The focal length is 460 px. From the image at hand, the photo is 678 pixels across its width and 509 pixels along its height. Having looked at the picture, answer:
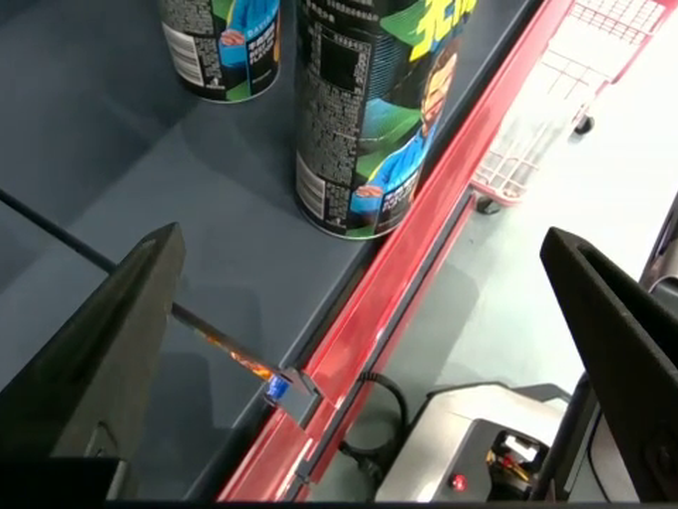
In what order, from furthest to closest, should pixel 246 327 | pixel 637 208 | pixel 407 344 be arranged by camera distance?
pixel 637 208, pixel 407 344, pixel 246 327

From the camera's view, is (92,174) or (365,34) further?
(92,174)

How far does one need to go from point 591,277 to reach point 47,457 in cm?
11.1

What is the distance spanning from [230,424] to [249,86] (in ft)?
0.659

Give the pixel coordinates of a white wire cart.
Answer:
(558,85)

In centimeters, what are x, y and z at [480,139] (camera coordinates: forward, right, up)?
(33.5, 10.0, 8.1)

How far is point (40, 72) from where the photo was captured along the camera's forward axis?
29.8 cm

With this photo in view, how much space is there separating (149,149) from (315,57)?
0.148m

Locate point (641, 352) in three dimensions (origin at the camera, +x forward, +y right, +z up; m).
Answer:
(0.092, 0.059, -0.019)

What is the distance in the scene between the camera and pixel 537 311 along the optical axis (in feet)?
4.125

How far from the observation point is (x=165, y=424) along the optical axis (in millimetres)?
204

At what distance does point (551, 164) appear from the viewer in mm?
1490

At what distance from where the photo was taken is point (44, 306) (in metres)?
0.227

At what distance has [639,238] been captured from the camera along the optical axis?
55.31 inches

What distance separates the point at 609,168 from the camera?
1513 millimetres

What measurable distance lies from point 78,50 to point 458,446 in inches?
34.65

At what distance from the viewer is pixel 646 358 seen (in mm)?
91

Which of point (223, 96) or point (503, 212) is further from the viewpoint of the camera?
point (503, 212)
